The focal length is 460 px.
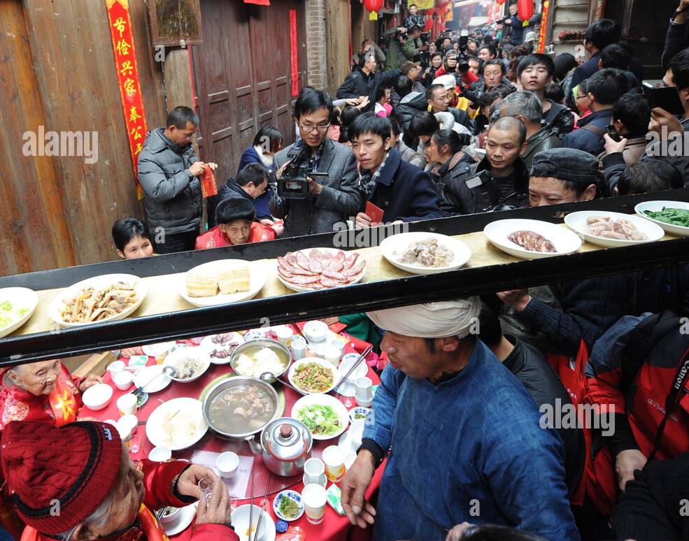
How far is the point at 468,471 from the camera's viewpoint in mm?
2001

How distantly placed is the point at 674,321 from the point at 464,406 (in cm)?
133

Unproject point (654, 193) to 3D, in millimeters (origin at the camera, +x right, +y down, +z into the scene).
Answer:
(1605, -399, 2264)

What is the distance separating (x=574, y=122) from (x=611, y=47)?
1.12 m

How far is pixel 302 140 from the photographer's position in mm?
5066

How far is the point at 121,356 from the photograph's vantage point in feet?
12.7

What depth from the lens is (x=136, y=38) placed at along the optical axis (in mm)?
5540

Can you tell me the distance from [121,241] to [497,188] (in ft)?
11.3

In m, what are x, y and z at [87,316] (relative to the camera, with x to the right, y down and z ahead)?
(-0.91, 0.16, 1.69)

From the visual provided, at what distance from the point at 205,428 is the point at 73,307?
151 cm

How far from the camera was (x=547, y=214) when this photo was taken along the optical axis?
2237mm

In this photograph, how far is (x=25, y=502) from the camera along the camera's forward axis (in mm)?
1923

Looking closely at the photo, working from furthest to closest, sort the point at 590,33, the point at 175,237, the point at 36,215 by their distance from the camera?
1. the point at 590,33
2. the point at 175,237
3. the point at 36,215

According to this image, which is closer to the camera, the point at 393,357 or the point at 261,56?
the point at 393,357

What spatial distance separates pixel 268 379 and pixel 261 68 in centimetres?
809

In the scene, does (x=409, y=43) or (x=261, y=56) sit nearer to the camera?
(x=261, y=56)

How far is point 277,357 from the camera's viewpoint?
3.65 m

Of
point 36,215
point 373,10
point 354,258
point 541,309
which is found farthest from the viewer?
point 373,10

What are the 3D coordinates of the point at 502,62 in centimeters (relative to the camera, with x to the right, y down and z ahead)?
(332, -434, 932)

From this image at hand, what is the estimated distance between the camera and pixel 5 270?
438 cm

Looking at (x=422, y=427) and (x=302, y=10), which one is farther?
(x=302, y=10)

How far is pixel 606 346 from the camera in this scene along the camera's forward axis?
260 centimetres

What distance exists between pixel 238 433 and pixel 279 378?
578 mm
